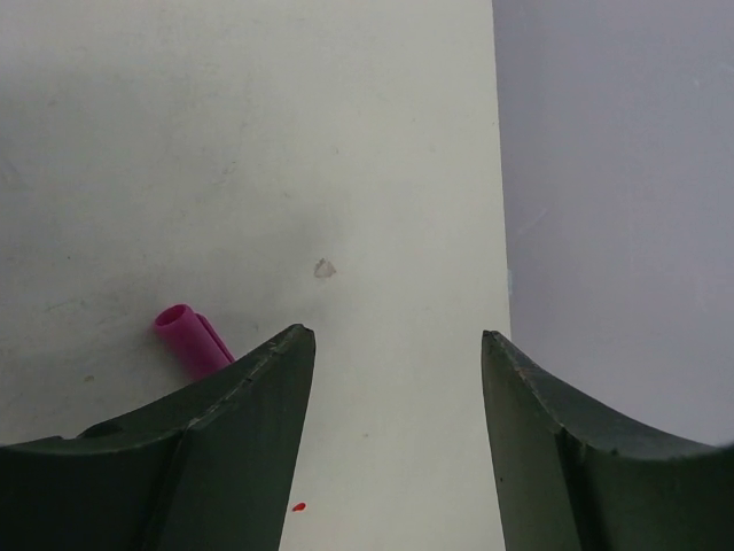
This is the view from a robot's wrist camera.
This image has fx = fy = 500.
Which is farther out, the spot at (x=427, y=513) or the spot at (x=22, y=440)?

spot at (x=427, y=513)

How far apart, point to point, are the spot at (x=181, y=59) and the spot at (x=26, y=186)? I need it in inches. Just the number.

2.2

Say whether the spot at (x=514, y=235) is located less than 30 inches from the camera that shot this. Return a boolean.

true

For this image, determine the depth of the spot at (x=181, y=59). I need it in inches. Just the number.

5.7

Let me know whether the spot at (x=608, y=260) is farther from the camera than 9.8 inches. Return a boolean.

true

What distance separates the spot at (x=543, y=107) from the camera? I need it in inches. Just the number.

13.5

how far away is the spot at (x=26, y=186) from the camera in this shot
I need it in inches. Just the number.

4.7

